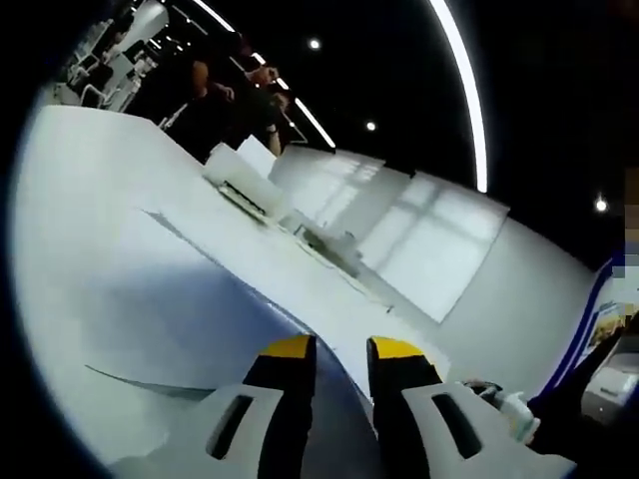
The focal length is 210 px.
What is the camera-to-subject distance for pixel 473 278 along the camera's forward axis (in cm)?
207.1

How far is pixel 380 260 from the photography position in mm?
2863

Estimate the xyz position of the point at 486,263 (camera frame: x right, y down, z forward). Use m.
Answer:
(1.763, 0.283, 2.049)

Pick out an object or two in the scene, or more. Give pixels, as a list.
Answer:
- white table (90, 200)

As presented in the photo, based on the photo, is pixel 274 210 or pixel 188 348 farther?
pixel 274 210

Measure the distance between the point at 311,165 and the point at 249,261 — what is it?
497.2cm

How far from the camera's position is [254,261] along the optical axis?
1.233 ft

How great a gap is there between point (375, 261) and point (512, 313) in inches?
76.71

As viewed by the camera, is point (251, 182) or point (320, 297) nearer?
point (320, 297)

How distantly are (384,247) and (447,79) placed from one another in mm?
2383

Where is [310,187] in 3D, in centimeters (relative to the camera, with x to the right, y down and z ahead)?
(-60.6, -114.8, 447.2)

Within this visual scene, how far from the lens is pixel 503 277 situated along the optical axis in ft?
6.056

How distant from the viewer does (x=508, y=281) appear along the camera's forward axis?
1.788 meters

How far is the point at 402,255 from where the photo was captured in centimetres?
272.5

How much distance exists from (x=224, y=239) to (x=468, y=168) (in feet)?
10.669

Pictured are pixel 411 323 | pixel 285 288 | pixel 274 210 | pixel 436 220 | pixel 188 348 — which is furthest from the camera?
pixel 436 220

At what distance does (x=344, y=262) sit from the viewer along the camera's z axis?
2.639m

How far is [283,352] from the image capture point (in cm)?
8.2
